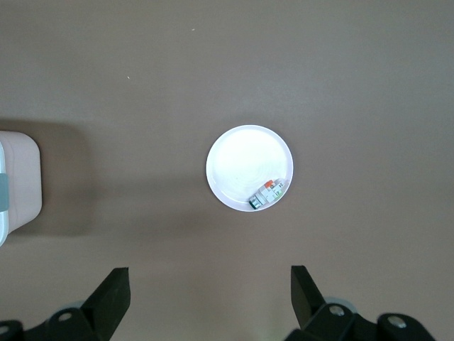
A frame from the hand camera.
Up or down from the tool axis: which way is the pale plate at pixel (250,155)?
up

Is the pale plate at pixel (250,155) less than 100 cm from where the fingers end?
yes

